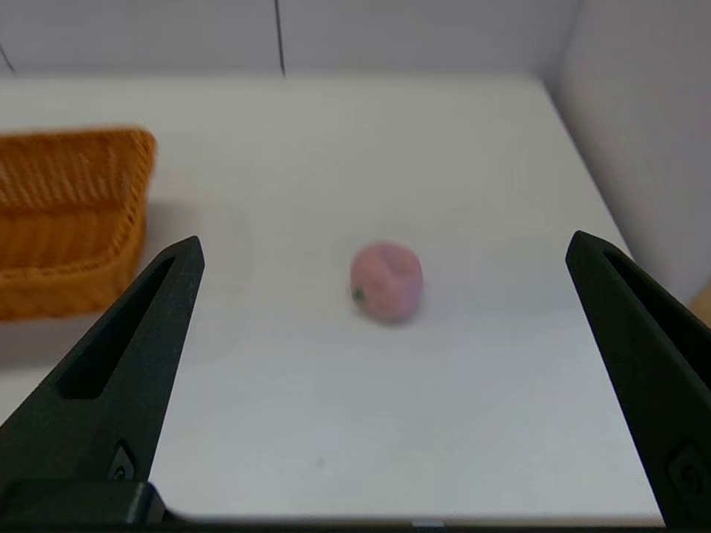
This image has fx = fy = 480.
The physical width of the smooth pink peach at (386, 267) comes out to seven centimetres.
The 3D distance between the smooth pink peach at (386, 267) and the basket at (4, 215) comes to forty-one centimetres.
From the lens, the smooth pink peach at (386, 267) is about forty-four centimetres away.
